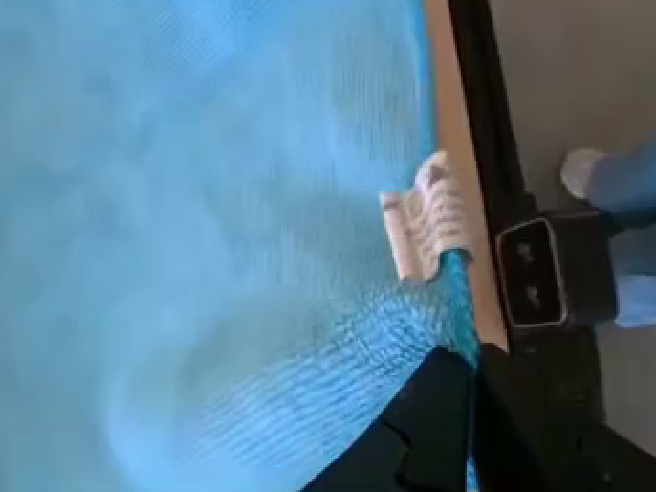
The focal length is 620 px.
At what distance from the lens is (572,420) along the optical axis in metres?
0.07

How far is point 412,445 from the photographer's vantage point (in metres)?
0.07

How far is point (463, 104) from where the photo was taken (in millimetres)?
289

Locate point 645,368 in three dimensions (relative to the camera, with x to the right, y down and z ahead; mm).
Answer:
(572, 221, 1041)

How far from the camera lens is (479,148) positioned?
286 millimetres

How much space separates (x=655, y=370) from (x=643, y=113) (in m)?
0.55

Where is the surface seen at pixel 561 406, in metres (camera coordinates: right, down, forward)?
(0.030, 0.020, 0.075)

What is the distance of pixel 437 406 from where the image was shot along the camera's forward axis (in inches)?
3.02

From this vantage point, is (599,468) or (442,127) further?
(442,127)

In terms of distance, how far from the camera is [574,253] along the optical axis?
0.22m

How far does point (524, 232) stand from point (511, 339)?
5.5 cm

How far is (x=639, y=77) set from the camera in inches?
49.52

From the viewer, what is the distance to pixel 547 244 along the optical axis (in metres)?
0.23

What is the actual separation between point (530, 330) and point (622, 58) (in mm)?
1228

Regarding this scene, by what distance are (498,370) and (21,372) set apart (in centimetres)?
21.0
